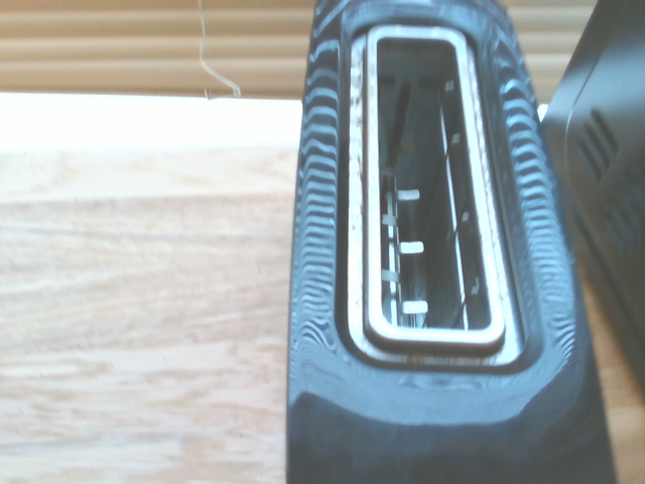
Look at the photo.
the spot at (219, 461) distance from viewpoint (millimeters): 290
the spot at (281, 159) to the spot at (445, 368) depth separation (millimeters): 231
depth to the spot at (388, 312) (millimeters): 174
